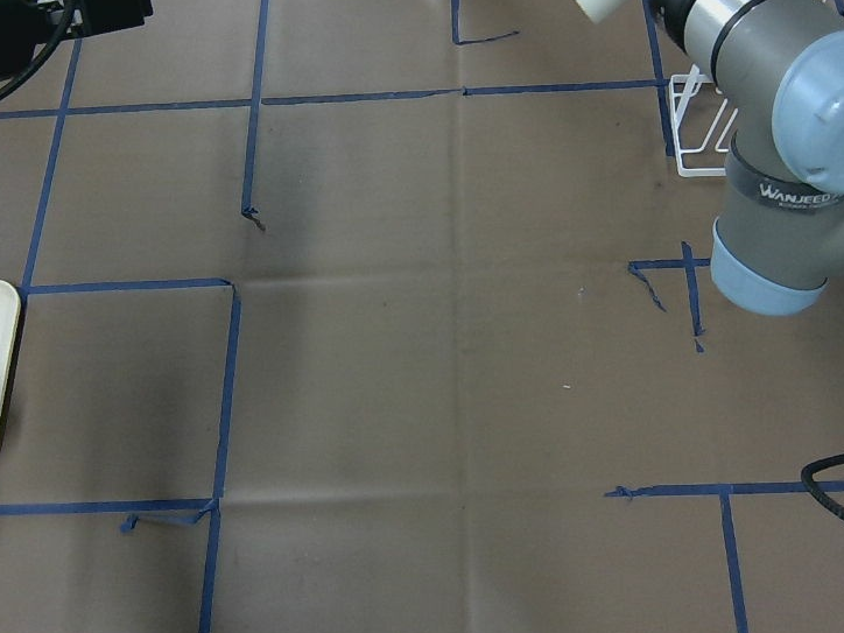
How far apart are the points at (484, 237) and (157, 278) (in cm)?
36.5
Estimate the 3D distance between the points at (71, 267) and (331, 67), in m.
0.384
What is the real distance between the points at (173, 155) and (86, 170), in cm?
10.3
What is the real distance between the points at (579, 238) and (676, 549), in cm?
33.6
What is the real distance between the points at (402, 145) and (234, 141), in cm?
20.3
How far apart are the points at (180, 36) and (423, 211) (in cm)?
41.2
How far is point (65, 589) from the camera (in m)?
0.770
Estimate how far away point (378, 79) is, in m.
0.995
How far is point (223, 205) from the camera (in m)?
0.939
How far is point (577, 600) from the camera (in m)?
0.741
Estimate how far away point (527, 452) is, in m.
0.800
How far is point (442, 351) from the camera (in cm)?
85.0
